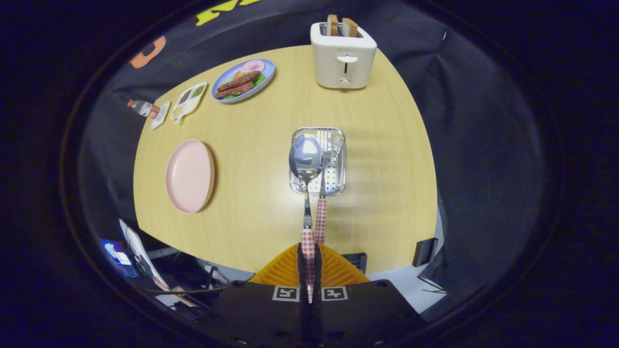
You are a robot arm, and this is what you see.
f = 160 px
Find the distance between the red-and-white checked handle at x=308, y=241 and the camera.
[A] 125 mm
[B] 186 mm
A
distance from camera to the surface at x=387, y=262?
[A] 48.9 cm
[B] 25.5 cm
B
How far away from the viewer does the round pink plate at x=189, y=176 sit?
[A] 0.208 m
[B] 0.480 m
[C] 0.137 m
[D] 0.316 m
D
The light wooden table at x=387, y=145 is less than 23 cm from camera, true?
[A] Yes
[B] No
B
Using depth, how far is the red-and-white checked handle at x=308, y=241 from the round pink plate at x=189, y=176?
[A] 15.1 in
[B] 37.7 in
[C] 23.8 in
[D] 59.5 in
A
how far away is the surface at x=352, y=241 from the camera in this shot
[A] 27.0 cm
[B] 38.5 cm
A
